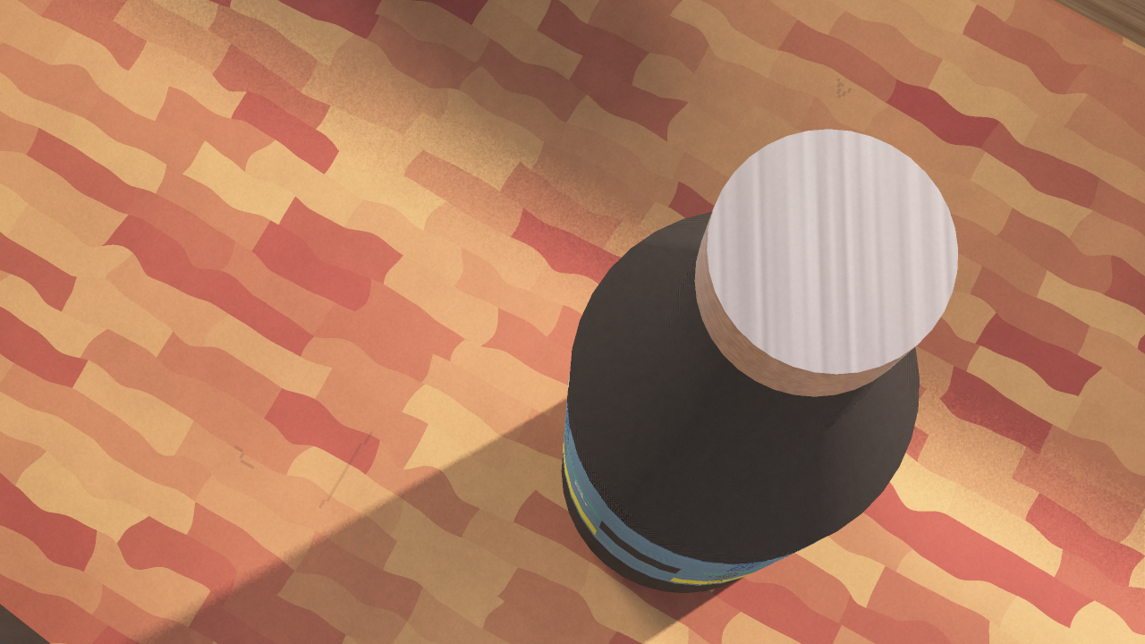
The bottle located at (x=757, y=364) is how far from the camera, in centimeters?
21.4cm
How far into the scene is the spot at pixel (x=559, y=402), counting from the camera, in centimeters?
43.8cm
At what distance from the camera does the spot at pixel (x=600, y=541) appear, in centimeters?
38.8cm
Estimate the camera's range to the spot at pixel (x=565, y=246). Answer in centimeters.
44.6cm
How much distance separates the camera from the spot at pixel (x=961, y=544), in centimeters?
43.3cm
